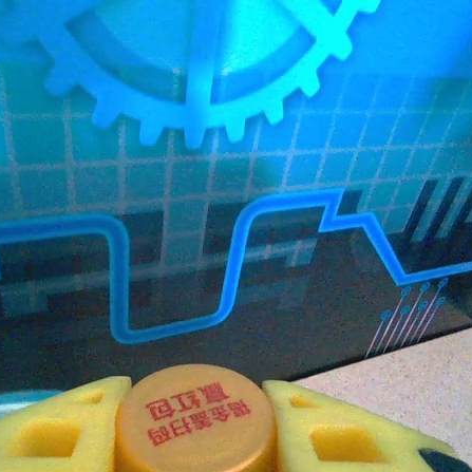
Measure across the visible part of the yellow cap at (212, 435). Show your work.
Actual span ≈ 2.6 cm
Opposite edges: (116, 435), (275, 435)
Span in the image = 275 - 116 = 159 px
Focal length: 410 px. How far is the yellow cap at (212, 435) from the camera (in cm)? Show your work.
Distance from the camera = focal length × actual span / span in the image = 410 × 2.6 / 159 = 6.7 cm
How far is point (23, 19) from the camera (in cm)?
23.2
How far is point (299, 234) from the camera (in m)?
0.418
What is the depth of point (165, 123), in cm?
29.9
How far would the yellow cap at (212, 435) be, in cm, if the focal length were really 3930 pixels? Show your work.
Distance from the camera = focal length × actual span / span in the image = 3930 × 2.6 / 159 = 64.3 cm
